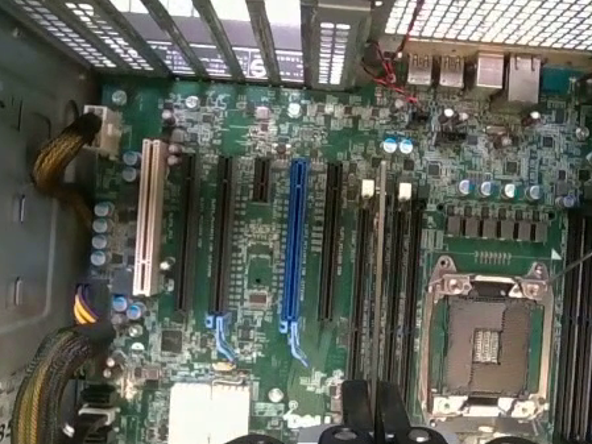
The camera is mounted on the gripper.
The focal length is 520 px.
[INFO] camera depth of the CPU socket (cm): 30
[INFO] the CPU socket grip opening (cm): 8
